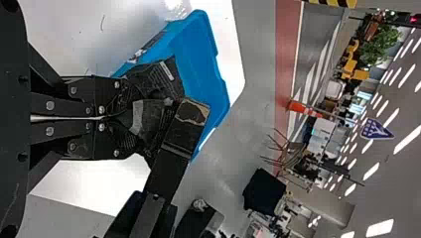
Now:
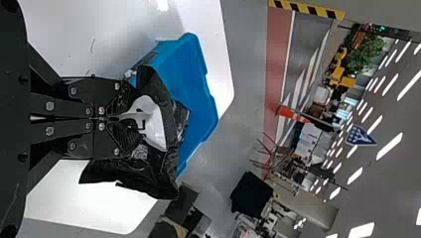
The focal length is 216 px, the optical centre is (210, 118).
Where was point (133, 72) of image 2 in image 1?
[143, 51]
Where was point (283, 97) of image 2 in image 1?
[294, 92]
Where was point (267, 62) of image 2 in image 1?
[276, 57]
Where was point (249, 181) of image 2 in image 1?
[261, 178]
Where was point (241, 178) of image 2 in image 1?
[253, 174]
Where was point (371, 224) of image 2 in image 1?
[391, 221]
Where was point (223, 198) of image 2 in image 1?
[235, 195]
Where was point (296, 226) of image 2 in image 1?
[310, 224]
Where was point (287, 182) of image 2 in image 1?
[300, 179]
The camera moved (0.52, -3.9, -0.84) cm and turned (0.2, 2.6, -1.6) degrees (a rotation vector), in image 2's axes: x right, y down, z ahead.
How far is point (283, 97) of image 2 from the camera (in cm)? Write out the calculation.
In image 1: (294, 92)
Lens distortion: small
With the camera's turn undone = (294, 92) rotated by (-0.2, -2.6, 1.6) degrees = (284, 95)
Parallax in y = 95 − 97 = -2 px, too small to triangulate
Depth ≈ 498.6 cm
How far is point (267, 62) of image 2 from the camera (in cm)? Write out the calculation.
In image 1: (276, 57)
Lens distortion: small
With the camera's turn undone = (276, 57) rotated by (-0.2, -2.6, 1.6) degrees = (267, 60)
Parallax in y = 60 − 62 = -2 px, too small to triangulate
Depth ≈ 326.1 cm
